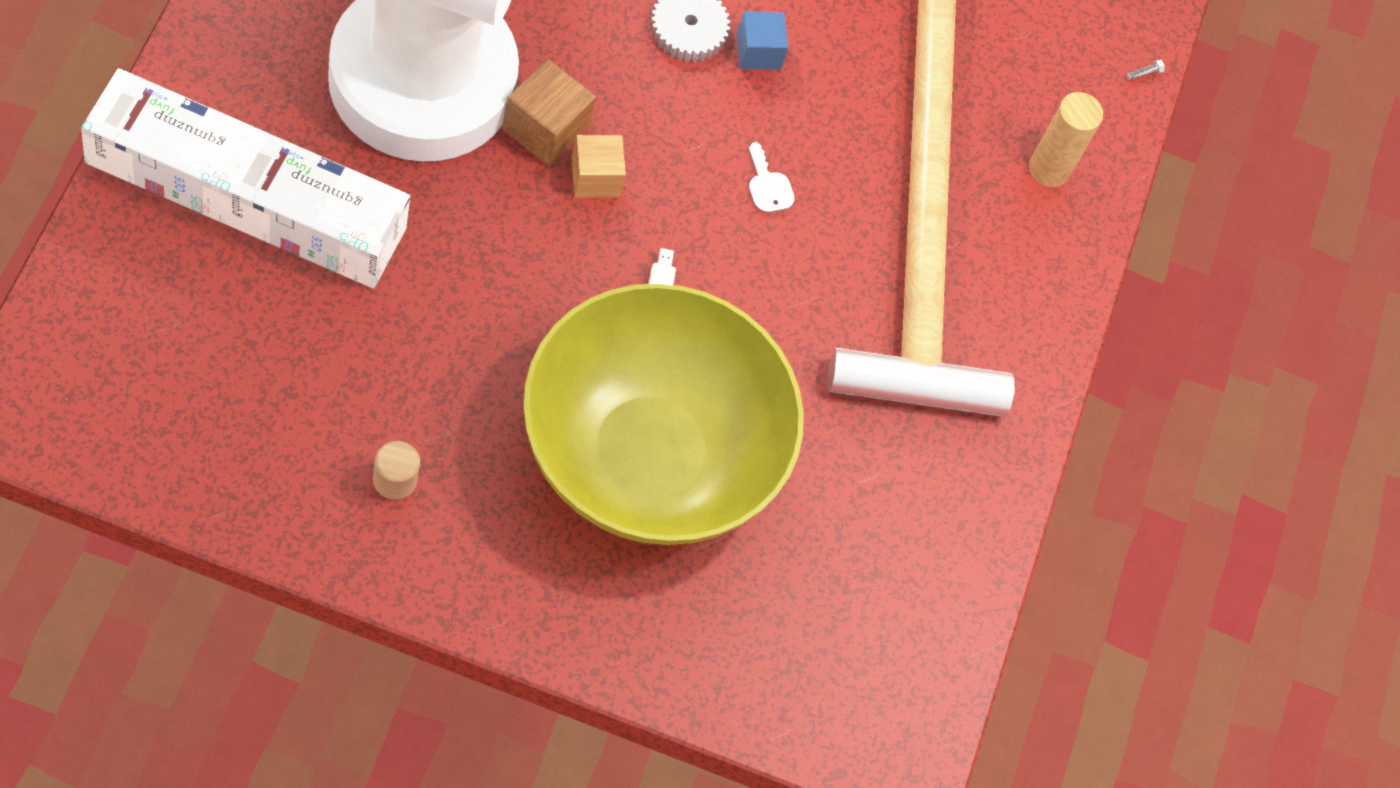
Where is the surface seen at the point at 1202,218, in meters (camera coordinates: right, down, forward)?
(0.514, -0.180, 2.619)

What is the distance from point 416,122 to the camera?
1552 millimetres

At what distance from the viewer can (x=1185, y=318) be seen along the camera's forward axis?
256.5cm

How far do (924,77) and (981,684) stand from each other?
1.317ft

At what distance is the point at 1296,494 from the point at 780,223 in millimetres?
1062

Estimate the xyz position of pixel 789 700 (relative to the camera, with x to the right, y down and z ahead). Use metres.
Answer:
(0.051, 0.176, 1.470)

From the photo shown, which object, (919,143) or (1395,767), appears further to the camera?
(1395,767)

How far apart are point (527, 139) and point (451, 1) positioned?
165 millimetres

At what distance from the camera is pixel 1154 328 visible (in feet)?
8.380

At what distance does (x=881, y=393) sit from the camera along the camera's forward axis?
1.546 m

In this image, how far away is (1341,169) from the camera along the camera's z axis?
267.4 centimetres

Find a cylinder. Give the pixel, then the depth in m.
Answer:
[396,470], 1.460 m

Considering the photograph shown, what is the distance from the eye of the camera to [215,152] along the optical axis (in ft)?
4.961

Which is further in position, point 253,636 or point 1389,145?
point 1389,145

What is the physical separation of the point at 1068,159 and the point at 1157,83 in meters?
0.121

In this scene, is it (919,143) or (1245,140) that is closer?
(919,143)

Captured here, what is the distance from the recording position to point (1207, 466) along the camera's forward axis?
249.7 centimetres

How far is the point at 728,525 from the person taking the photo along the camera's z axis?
1.447 meters
